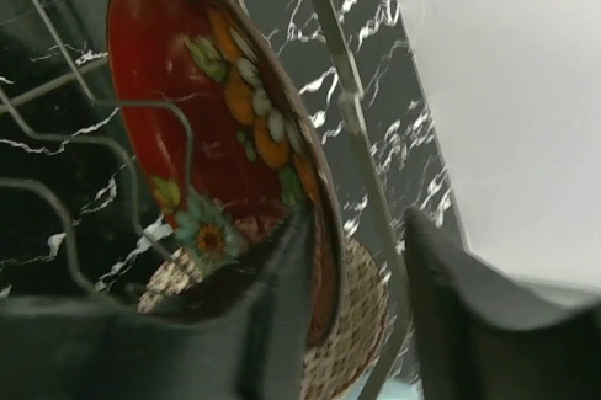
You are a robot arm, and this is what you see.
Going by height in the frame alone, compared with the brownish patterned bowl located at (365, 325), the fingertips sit higher.
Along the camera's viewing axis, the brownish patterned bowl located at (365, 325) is 0.213 meters out.
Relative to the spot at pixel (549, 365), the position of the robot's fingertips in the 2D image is higher.
